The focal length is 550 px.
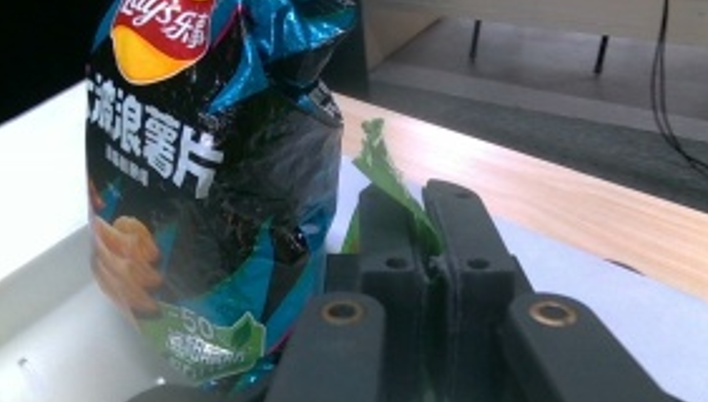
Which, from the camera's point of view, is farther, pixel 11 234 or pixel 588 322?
pixel 11 234

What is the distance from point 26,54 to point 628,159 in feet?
4.750

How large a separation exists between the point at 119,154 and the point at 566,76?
1658mm

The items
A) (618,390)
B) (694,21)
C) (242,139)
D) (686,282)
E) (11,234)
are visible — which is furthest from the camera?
(694,21)

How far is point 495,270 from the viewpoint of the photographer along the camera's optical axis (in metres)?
0.076

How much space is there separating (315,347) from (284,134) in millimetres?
135

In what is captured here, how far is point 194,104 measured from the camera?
0.602ft

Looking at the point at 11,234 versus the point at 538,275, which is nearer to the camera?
the point at 538,275

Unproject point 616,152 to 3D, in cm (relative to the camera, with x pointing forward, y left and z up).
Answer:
(135.7, -66.3, 12.4)

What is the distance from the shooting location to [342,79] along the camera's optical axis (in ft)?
4.942

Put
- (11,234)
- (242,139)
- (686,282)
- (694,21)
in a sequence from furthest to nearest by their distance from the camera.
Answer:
1. (694,21)
2. (11,234)
3. (686,282)
4. (242,139)

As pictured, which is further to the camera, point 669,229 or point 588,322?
point 669,229

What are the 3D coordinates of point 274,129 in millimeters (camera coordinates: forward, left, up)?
(186, 27, 24)

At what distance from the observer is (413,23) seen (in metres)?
2.046

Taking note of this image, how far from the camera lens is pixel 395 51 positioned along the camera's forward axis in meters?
2.022

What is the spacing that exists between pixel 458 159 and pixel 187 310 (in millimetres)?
236

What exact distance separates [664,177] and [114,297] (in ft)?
4.326

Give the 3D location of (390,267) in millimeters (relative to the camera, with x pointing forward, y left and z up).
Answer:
(82, -6, -10)

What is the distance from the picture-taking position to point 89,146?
24.0cm

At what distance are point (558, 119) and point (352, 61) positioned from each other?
595 millimetres

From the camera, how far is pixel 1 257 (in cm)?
37.0

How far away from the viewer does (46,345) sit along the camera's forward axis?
29.9cm

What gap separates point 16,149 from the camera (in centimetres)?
49.5
